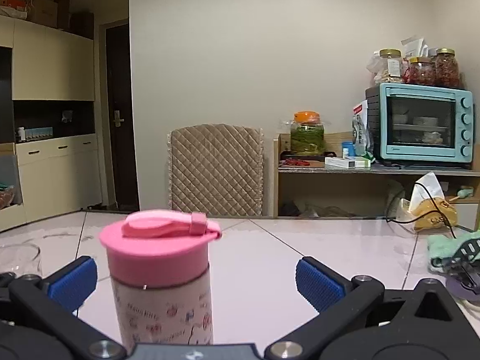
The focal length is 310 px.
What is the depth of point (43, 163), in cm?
248.1
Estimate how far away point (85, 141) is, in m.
3.045
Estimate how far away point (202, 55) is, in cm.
142.1
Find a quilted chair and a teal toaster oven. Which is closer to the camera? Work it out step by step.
Quilted chair: pixel (215, 168), depth ~ 136.5 cm
Teal toaster oven: pixel (420, 122), depth ~ 99.0 cm
Comparison: 99.0 < 136.5
Closer: teal toaster oven
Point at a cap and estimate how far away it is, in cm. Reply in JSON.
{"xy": [157, 253], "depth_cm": 20.9}
